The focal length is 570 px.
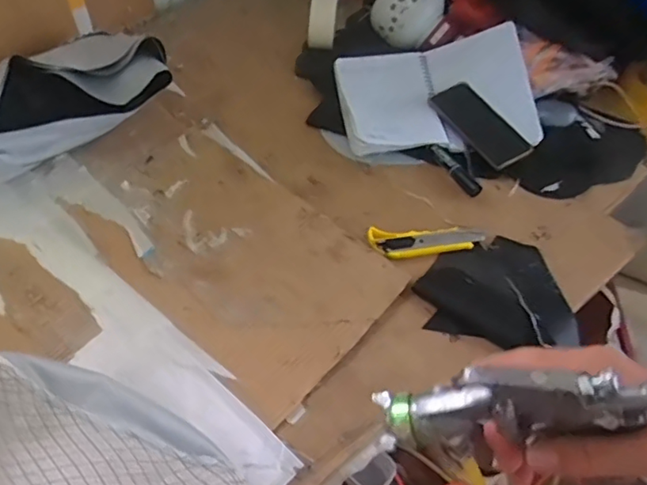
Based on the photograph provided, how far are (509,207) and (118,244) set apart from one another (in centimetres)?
53.7

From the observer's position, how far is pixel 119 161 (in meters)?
0.82

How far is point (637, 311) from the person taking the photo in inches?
52.62

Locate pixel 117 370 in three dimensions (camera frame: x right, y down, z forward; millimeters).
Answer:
(-240, 150, 632)

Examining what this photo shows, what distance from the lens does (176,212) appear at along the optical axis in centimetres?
77.3

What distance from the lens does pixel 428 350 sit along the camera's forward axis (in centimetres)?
69.1

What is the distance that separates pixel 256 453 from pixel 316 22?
0.68 m

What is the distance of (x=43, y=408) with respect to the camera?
1.718 ft

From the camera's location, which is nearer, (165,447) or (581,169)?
(165,447)

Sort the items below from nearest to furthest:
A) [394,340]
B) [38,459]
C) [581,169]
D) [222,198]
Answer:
[38,459]
[394,340]
[222,198]
[581,169]

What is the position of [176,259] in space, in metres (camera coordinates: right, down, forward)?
(-0.194, 0.022, 0.731)

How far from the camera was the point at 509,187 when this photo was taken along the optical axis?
2.727 feet

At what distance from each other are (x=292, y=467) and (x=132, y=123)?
22.16 inches

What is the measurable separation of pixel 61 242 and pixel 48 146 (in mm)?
135

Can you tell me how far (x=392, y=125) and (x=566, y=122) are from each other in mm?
254

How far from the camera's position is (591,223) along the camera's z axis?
82.0 cm

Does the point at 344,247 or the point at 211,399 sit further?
the point at 344,247

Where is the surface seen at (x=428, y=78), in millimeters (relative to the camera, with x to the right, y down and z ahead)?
(162, -255, 924)

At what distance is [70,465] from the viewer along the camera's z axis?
1.616 ft

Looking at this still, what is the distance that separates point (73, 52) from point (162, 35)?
158 mm

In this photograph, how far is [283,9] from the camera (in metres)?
1.04

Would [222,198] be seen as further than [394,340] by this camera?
Yes

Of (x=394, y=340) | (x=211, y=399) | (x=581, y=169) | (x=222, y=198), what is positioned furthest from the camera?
(x=581, y=169)
